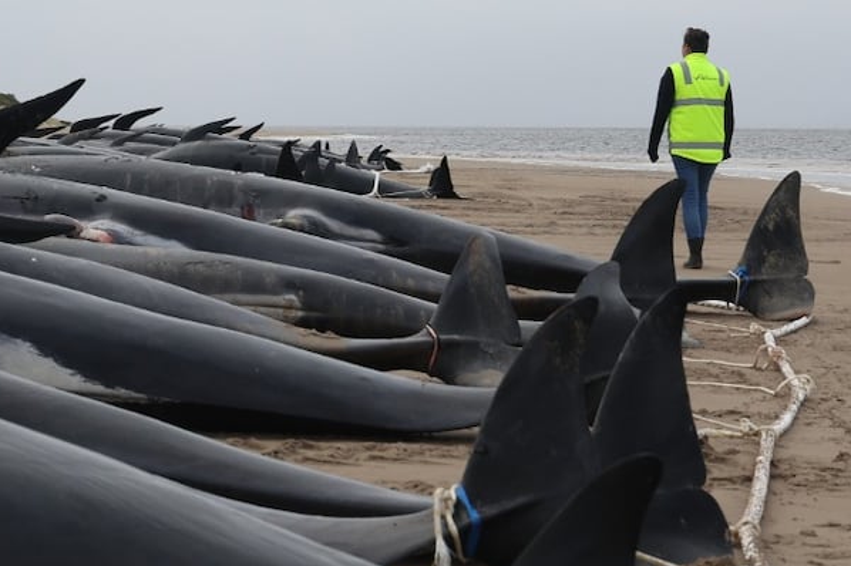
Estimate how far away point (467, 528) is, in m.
2.815
